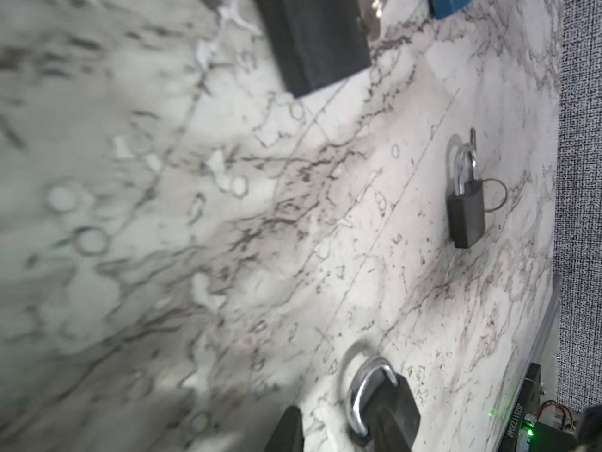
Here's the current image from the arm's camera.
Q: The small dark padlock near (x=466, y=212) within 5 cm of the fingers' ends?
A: nope
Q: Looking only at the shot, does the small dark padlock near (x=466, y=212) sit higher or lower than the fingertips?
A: higher
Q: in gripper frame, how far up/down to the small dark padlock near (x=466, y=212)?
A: 2.8 cm up
